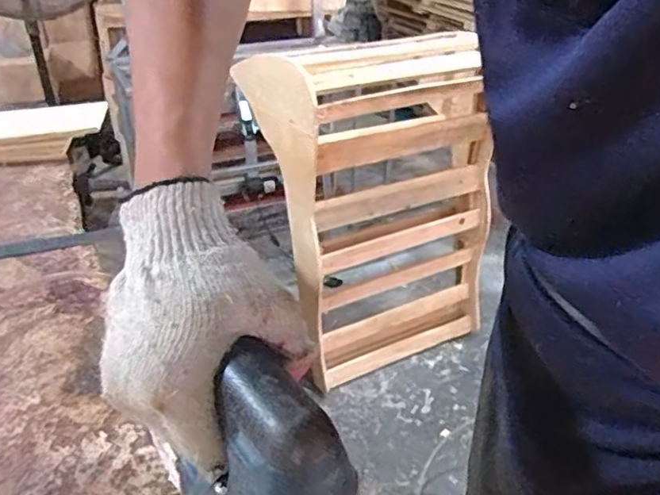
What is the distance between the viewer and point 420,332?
166.1 cm

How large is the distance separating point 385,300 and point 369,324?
263 millimetres

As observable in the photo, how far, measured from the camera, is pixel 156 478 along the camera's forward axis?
477 mm

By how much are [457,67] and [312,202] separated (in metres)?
0.51

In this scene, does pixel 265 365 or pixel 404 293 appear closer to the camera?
pixel 265 365

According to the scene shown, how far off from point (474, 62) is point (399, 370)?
838 millimetres

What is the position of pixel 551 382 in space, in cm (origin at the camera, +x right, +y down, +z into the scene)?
(14.8, 9.0, 38.7)

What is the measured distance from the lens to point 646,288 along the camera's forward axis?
22.4 centimetres

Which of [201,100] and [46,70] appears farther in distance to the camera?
[46,70]

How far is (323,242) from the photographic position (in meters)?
1.42

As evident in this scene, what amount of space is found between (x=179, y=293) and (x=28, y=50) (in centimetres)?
241.1

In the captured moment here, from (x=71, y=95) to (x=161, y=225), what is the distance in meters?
2.32

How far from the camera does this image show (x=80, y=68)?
2.45m

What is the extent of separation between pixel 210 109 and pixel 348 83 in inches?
37.13

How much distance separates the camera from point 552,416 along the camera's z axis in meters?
0.40

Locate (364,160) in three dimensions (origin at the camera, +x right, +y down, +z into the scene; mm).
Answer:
(80, -201, 1356)

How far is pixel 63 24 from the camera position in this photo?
234.5cm

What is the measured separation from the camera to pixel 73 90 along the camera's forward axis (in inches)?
93.43

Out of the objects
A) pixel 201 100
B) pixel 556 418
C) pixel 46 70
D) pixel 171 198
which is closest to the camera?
pixel 171 198

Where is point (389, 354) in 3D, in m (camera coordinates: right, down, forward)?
(0.164, 0.296, 1.619)

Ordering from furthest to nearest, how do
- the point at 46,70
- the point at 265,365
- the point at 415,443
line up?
the point at 46,70, the point at 415,443, the point at 265,365

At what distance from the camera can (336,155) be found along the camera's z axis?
130.7 cm

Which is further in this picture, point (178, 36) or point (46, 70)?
point (46, 70)
